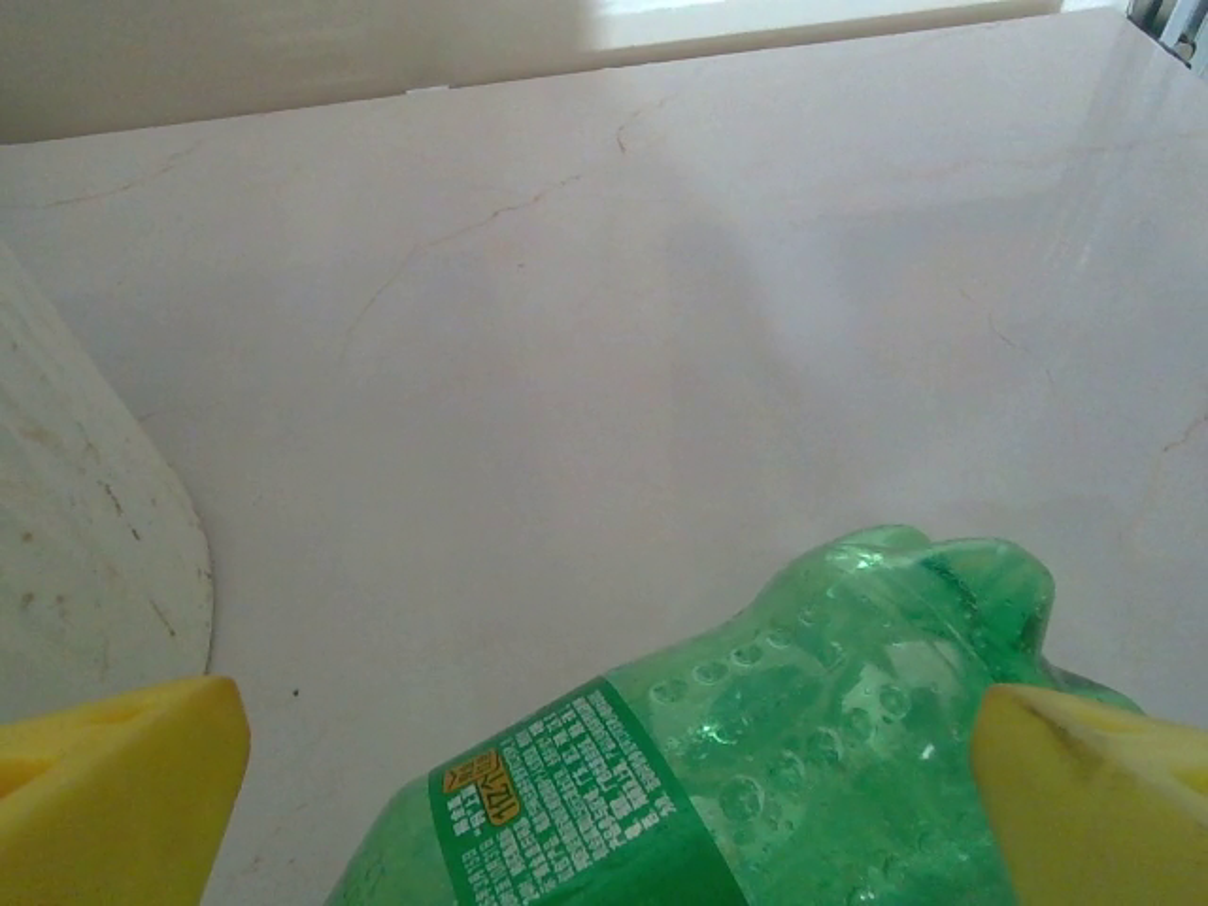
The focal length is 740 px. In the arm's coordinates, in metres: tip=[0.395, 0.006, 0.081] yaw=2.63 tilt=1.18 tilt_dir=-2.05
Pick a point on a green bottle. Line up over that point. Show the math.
Green bottle: pixel (778, 759)
Spot straight below the gripper: (617, 746)
Offset right in the image ≈ 0.022 m
Offset up in the image ≈ -0.002 m
Image right, in the arm's axes = (cos(yaw), sin(yaw)) = (cos(2.63), sin(2.63)) = (-0.872, 0.490)
Image up, in the arm's axes = (-sin(yaw), cos(yaw)) = (-0.490, -0.872)
Move = offset right × image right + offset up × image up = 0.022 × (-0.872, 0.490) + (-0.002) × (-0.490, -0.872) = (-0.018, 0.013) m
Target = tip + move = (0.395, 0.006) + (-0.018, 0.013) = (0.377, 0.019) m
Length of the move = √((-0.018)² + 0.013²) = 0.022 m
Lined up before the move (within 0.02 m)? 0.022 ≥ 0.02, so no
